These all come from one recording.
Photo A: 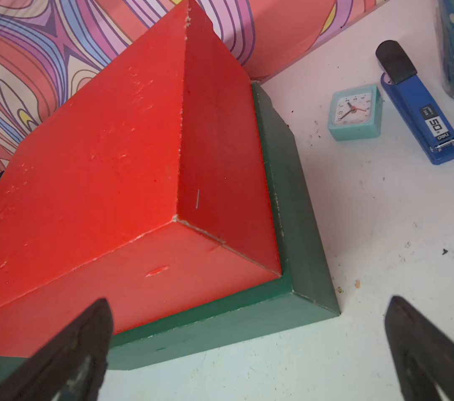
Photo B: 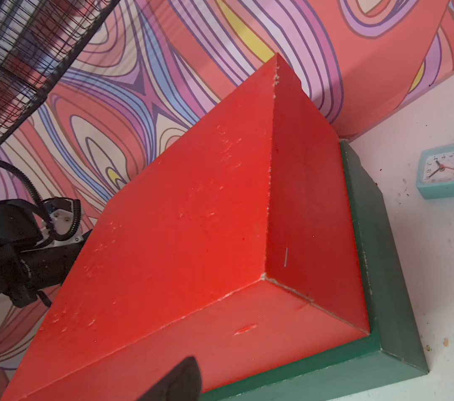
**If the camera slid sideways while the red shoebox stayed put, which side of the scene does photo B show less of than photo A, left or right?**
right

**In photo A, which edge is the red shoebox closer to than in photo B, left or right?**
left

